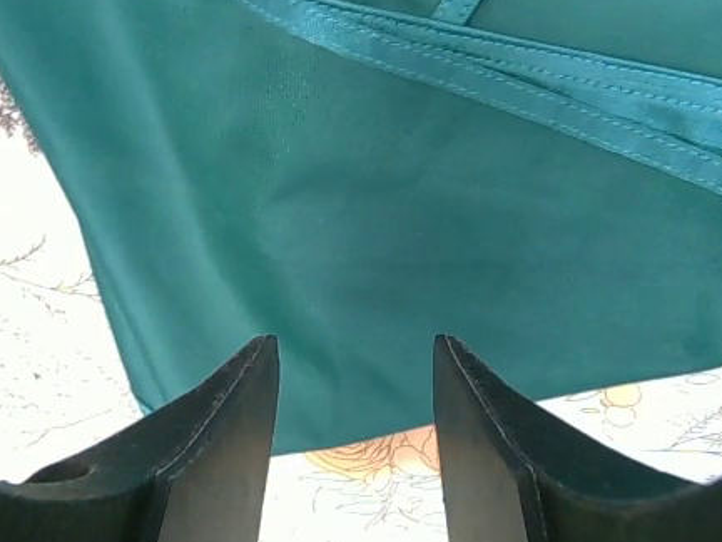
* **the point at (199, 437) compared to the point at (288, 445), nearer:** the point at (199, 437)
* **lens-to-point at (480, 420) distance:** 96 mm
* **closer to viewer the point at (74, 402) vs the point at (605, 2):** the point at (605, 2)
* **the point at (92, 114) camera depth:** 211 mm
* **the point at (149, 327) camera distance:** 226 mm
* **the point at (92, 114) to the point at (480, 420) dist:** 171 mm
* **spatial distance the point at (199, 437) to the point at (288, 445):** 144 mm
